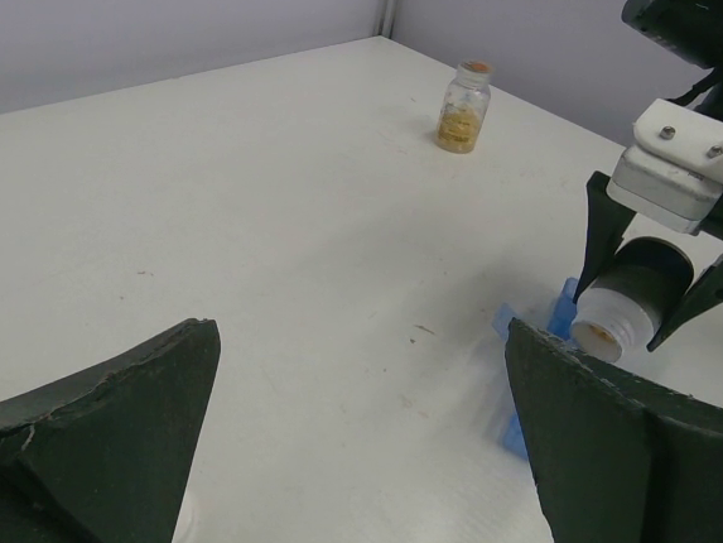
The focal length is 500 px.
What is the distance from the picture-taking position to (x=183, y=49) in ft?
2.103

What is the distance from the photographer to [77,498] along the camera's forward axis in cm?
7.8

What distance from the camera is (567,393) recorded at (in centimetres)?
10.4

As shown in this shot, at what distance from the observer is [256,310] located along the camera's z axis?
1.190ft

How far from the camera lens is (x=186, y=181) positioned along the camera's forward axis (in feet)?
1.526

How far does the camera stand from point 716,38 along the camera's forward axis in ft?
0.819

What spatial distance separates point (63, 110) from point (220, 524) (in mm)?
480

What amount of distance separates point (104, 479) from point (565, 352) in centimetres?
9.6

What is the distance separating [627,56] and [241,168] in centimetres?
54.2

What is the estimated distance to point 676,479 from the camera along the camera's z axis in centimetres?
6.8

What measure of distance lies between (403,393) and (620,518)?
249mm

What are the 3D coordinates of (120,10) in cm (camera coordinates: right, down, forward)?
(-27.7, -29.9, 56.0)

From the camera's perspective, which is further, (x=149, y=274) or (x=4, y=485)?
(x=149, y=274)

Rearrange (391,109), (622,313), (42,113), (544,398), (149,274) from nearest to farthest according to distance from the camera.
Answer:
(544,398)
(622,313)
(149,274)
(42,113)
(391,109)

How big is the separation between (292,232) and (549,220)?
10.50 inches

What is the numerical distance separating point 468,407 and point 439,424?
0.085 feet

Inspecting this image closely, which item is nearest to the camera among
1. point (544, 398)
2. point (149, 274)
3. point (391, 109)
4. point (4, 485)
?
point (4, 485)

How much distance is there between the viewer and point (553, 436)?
0.366 ft

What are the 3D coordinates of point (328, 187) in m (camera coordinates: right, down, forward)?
(-0.033, -0.083, 0.493)

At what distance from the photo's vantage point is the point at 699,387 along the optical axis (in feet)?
1.217

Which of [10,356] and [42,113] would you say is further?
[42,113]

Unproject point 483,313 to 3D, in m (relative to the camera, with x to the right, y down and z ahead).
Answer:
(0.097, 0.034, 0.394)
